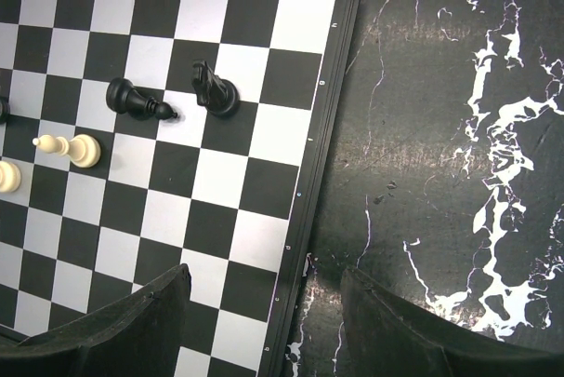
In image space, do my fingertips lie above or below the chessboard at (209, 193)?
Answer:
Below
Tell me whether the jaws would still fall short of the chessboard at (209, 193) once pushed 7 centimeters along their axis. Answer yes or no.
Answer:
Yes
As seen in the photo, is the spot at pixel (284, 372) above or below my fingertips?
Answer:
Below
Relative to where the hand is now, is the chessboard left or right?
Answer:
Left
